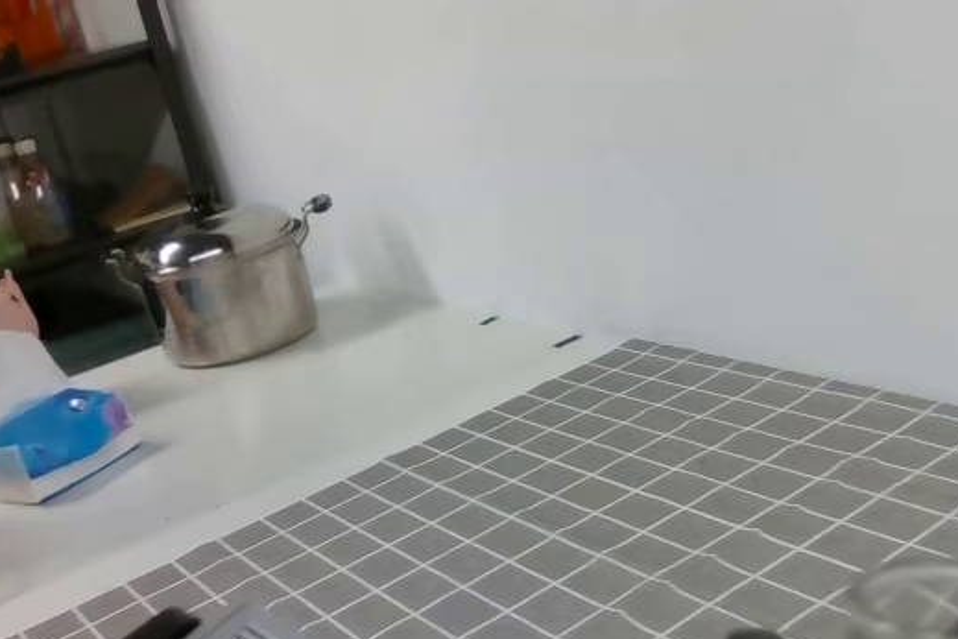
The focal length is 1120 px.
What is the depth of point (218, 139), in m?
1.738
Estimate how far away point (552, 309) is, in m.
1.183
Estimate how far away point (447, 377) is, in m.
1.101
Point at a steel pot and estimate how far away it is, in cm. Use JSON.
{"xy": [227, 276], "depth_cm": 128.7}
